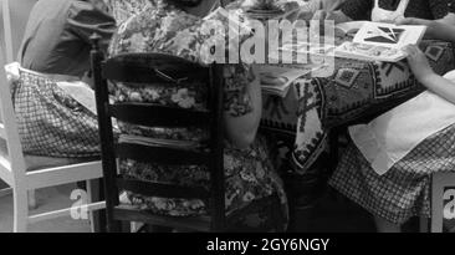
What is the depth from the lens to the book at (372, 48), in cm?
233.0
